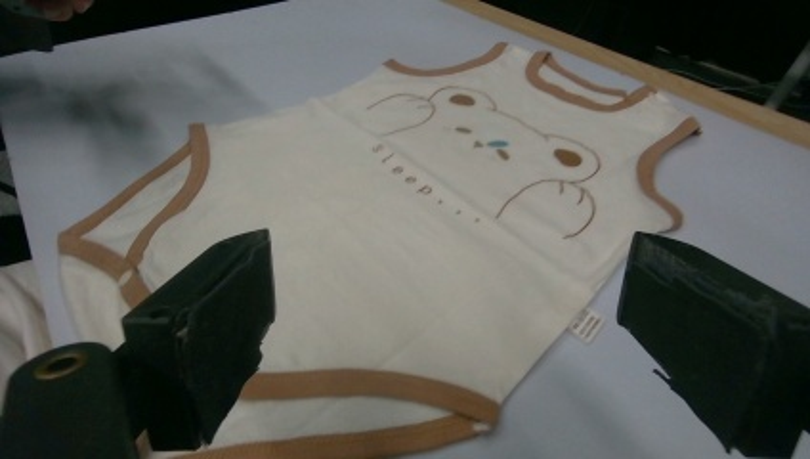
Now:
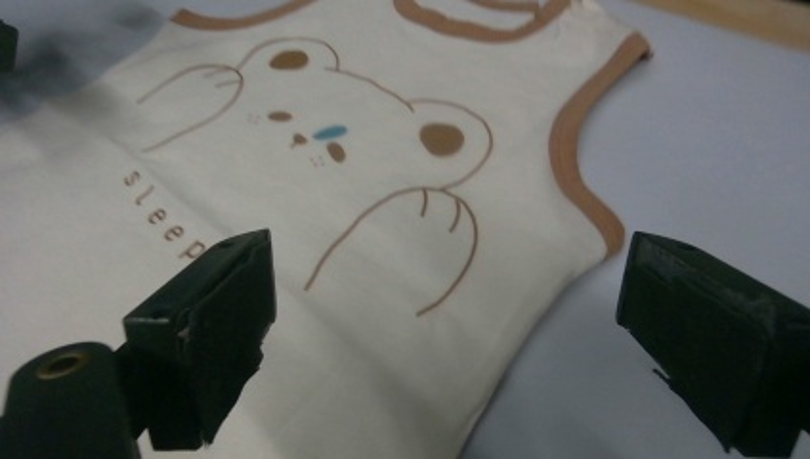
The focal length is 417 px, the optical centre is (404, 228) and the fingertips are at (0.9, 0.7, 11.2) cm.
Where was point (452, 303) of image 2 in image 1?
[583, 236]
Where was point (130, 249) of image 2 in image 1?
[387, 184]
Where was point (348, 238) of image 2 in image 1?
[517, 197]
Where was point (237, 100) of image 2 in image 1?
[433, 117]
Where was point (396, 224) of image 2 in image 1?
[545, 195]
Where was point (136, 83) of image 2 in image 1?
[365, 97]
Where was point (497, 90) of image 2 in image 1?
[601, 137]
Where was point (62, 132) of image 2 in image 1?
[327, 116]
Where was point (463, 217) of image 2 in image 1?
[585, 197]
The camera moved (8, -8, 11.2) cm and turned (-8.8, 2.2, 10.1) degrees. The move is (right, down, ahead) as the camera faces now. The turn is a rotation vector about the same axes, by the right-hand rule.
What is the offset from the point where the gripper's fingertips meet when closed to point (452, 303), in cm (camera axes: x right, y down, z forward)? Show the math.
Match in image 1: (583, 236)
Lens distortion: small
Without the rotation = (583, 236) rotated by (8.8, -2.2, -10.1) degrees = (560, 142)
Parallax in y = 142 - 303 = -161 px
Pixels from centre = 142 - 228 = -86 px
Depth = (focal length · move down - pixels from centre · move ahead) / parallax = (417 · (-8) - (-86) · 11.2) / (-161) = (-3336 - (-963.2)) / (-161) = -2372.8 / (-161) = 14.7 cm
Right of the camera = (x - centre x) · depth / focal length = (452 - 404) · 14.7 / 417 = 1.7 cm
Down from the camera = (y - centre y) · depth / focal length = (303 - 228) · 14.7 / 417 = 2.6 cm
From the fingertips = (right, down, depth) - fingertips = (1.7, 2.6, 14.7) - (0.9, 0.7, 11.2) = (0.8, 1.9, 3.5) cm
Would the fingertips close on that exact spot? no
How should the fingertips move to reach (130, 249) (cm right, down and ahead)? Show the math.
Match in image 1: (387, 184)
Lens distortion: small
Without the rotation = (387, 184) rotated by (8.8, -2.2, -10.1) degrees = (357, 123)
Parallax in x = 357 - 130 = 227 px
Pixels from centre = 357 - 404 = -47 px
Depth = (focal length · move right - pixels from centre · move ahead) / parallax = (417 · 8 - (-47) · 11.2) / 227 = (3336 - (-526.4)) / 227 = 3862.4 / 227 = 17.0 cm
Right of the camera = (x - centre x) · depth / focal length = (130 - 404) · 17.0 / 417 = -11.2 cm
Down from the camera = (y - centre y) · depth / focal length = (249 - 228) · 17.0 / 417 = 0.9 cm
From the fingertips = (right, down, depth) - fingertips = (-11.2, 0.9, 17.0) - (0.9, 0.7, 11.2) = (-12.1, 0.2, 5.8) cm
Would the fingertips close on that exact spot? no
